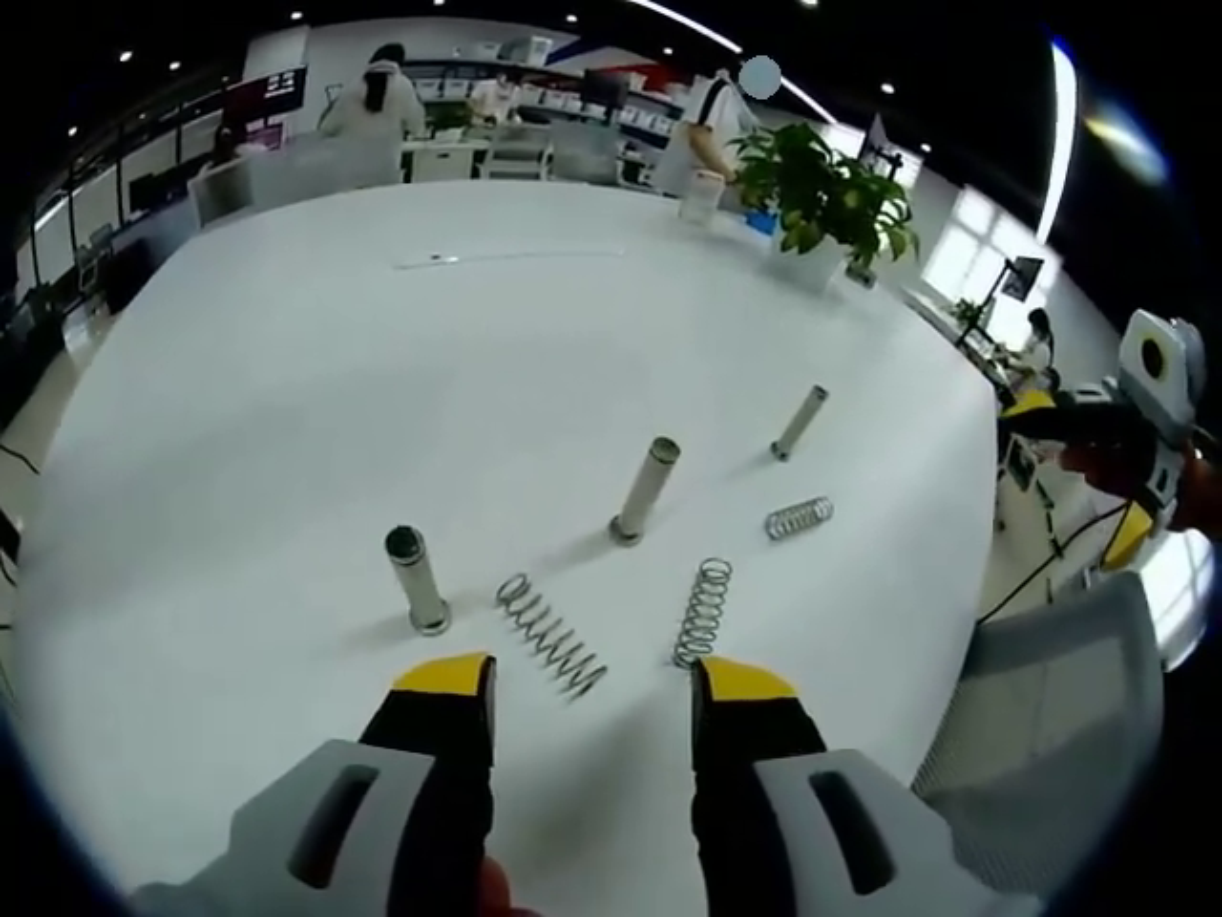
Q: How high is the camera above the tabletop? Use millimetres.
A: 155 millimeters
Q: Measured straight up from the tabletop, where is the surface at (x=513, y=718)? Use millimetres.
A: 0 millimeters
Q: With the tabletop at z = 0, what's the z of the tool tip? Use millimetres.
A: 34 millimeters
